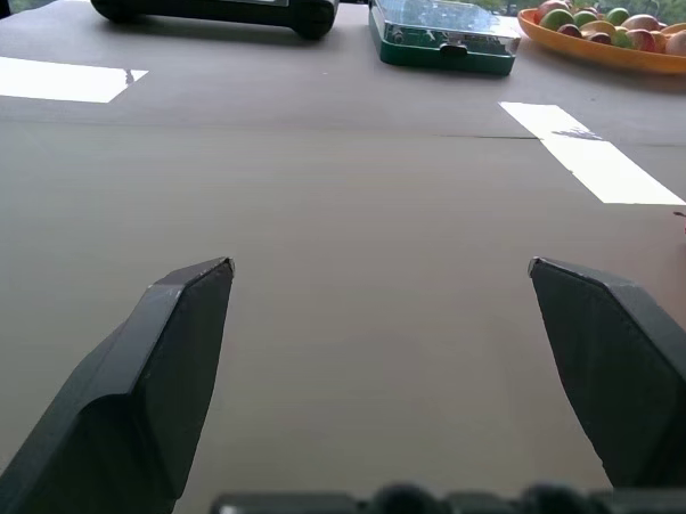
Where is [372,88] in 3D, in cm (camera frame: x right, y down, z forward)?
(2.3, -13.2, 34.8)

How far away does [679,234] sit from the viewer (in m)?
0.221

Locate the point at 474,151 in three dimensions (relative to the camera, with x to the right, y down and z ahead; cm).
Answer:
(8.0, -6.5, 27.1)

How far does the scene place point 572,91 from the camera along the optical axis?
0.402 m

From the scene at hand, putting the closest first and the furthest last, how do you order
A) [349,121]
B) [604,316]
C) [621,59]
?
[604,316] < [349,121] < [621,59]

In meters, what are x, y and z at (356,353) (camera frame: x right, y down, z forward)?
(0.004, 0.029, 0.136)

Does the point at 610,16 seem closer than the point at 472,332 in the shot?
No

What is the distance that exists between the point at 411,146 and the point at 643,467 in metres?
0.223

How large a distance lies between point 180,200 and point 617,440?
18.0cm

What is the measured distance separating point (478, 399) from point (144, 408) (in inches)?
3.64

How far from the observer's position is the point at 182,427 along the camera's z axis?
0.073 meters

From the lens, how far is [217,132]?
0.829ft

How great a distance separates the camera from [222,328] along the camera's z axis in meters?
0.094

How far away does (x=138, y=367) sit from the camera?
6.2cm

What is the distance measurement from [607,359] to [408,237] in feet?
0.405

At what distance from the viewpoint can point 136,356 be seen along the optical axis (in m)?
0.064

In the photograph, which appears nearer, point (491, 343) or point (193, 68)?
point (491, 343)

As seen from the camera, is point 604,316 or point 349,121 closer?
point 604,316

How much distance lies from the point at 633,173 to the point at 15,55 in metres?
0.431

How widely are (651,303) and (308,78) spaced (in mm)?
324

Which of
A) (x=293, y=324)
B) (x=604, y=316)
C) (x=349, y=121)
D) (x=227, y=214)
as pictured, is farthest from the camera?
(x=349, y=121)

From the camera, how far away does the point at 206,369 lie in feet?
0.279

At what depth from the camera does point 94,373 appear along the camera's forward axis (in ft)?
0.205
